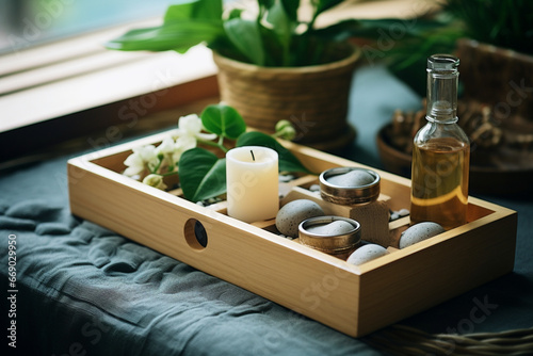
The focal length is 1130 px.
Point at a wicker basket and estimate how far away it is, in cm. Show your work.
Location: (293, 97)
Edges: (219, 82), (346, 109)
Apparent span = √((346 − 219)² + (109 − 82)²) = 130 px
Real span ≈ 15.0 cm
Depth = focal length × real span ÷ apparent span = 1130 × 15.0 ÷ 130 = 130.4 cm
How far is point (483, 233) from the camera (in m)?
1.007
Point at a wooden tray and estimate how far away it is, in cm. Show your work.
Location: (299, 261)
Edges: (71, 204), (510, 271)
Apparent span = √((510 − 71)² + (271 − 204)²) = 444 px
Real span ≈ 39.3 cm
Depth = focal length × real span ÷ apparent span = 1130 × 39.3 ÷ 444 = 100.0 cm
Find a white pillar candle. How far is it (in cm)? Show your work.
Location: (252, 183)
Edges: (251, 146), (254, 221)
Apparent span = √((254 − 251)² + (221 − 146)²) = 75 px
Real span ≈ 7.0 cm
Depth = focal length × real span ÷ apparent span = 1130 × 7.0 ÷ 75 = 105.5 cm
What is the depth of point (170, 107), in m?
1.543
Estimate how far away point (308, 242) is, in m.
0.986
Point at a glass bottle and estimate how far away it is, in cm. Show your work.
Location: (440, 150)
Edges: (438, 223), (442, 54)
Apparent span = √((442 − 438)² + (223 − 54)²) = 169 px
Real span ≈ 15.3 cm
Depth = focal length × real span ÷ apparent span = 1130 × 15.3 ÷ 169 = 102.3 cm
